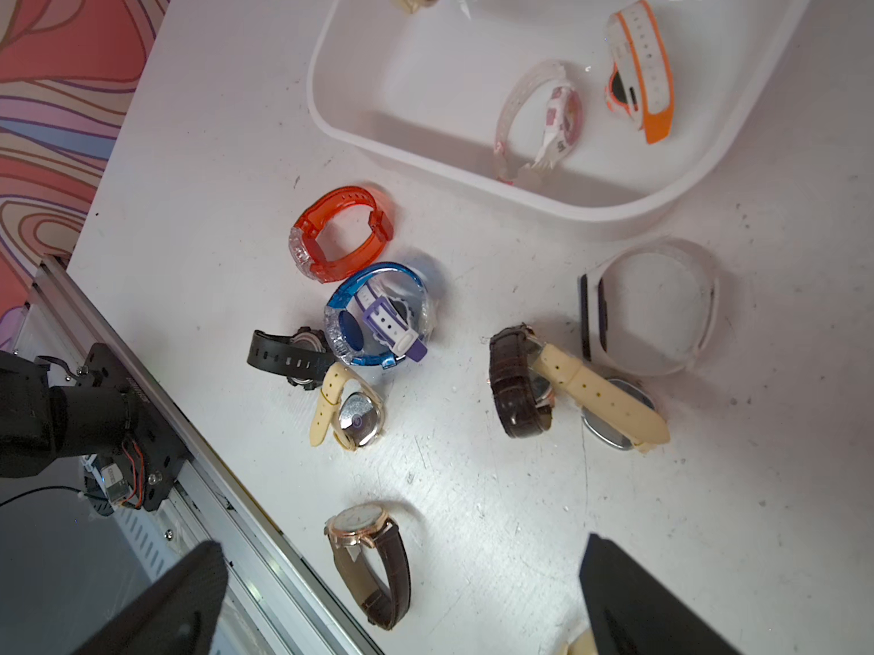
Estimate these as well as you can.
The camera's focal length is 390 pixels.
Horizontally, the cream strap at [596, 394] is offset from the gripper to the right.
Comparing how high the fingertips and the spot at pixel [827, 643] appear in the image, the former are higher.
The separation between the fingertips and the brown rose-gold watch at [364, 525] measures 16.4 cm.
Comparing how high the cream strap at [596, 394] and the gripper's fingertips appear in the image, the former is higher.
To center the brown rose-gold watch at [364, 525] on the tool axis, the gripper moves 3.1 cm to the left and 11.9 cm down.
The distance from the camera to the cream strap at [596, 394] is 18.2 cm.
